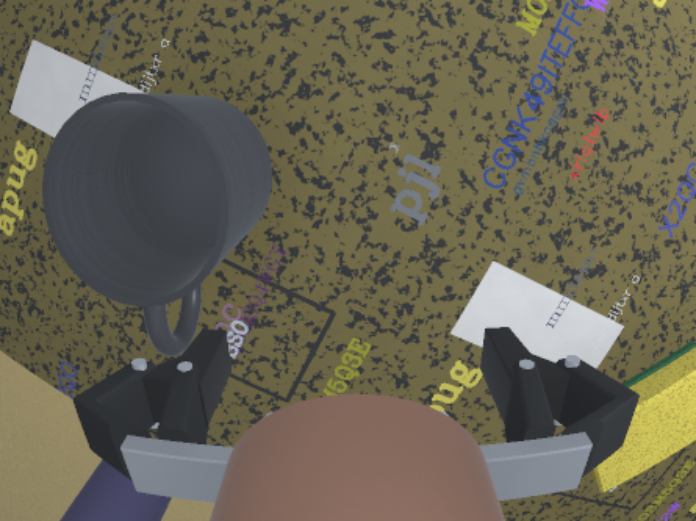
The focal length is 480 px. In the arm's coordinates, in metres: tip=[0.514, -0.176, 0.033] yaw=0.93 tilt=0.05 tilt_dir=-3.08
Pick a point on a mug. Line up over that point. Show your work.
Mug: at (154, 199)
Spot straight below the gripper: (360, 269)
Offset right in the picture ≈ -0.108 m
Offset up in the picture ≈ 0.037 m
Picture right, in the arm's axes = (cos(yaw), sin(yaw)) = (cos(0.93), sin(0.93)) = (0.598, 0.802)
Picture up, in the arm's axes = (-sin(yaw), cos(yaw)) = (-0.802, 0.598)
Move = offset right · picture right + offset up · picture up = -0.108 · (0.598, 0.802) + 0.037 · (-0.802, 0.598) = (-0.094, -0.064) m
New position = tip + move = (0.514, -0.176) + (-0.094, -0.064) = (0.420, -0.240) m
Length of the move = √((-0.094)² + (-0.064)²) = 0.114 m
Lined up before the move (within 0.02 m)? 0.114 ≥ 0.02, so no
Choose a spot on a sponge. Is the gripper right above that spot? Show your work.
Sponge: at (665, 413)
Spot straight below the gripper: (360, 269)
Offset right in the picture ≈ 0.185 m
Offset up in the picture ≈ -0.088 m
Picture right, in the arm's axes = (cos(yaw), sin(yaw)) = (cos(0.93), sin(0.93)) = (0.598, 0.802)
Picture up, in the arm's axes = (-sin(yaw), cos(yaw)) = (-0.802, 0.598)
Move = offset right · picture right + offset up · picture up = 0.185 · (0.598, 0.802) + (-0.088) · (-0.802, 0.598) = (0.181, 0.096) m
New position = tip + move = (0.514, -0.176) + (0.181, 0.096) = (0.695, -0.080) m
Length of the move = √(0.181² + 0.096²) = 0.205 m
Lined up (within 0.02 m)? 0.205 ≥ 0.02, so no
